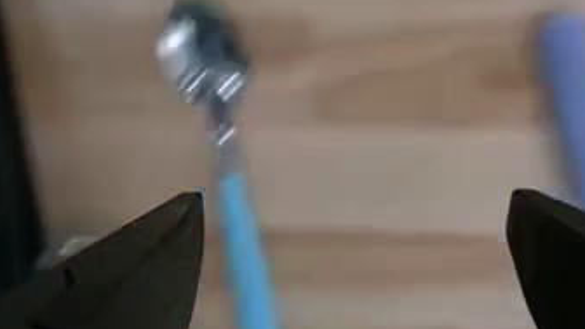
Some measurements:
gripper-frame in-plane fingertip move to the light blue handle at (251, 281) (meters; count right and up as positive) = -0.034, -0.090
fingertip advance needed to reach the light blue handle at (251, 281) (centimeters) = 10.1
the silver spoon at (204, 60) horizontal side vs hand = left
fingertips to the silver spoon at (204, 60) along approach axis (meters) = 0.103
